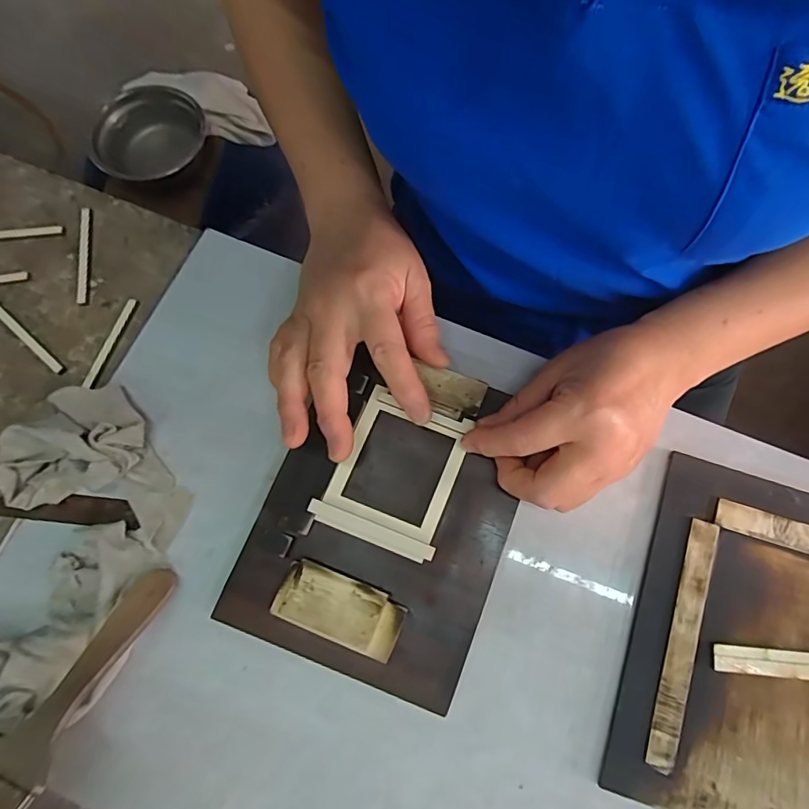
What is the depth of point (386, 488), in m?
0.285
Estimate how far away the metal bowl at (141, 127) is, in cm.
75.5
